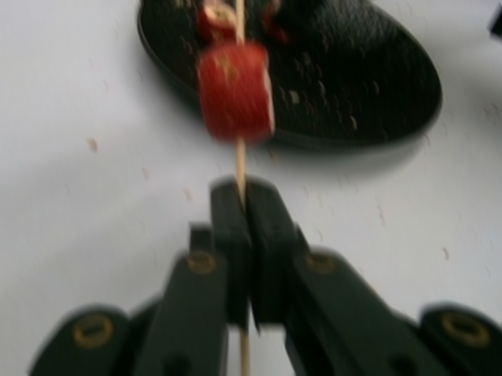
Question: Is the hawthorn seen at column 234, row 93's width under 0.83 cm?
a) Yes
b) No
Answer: b

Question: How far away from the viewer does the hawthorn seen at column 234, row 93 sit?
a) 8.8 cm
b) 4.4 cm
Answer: a

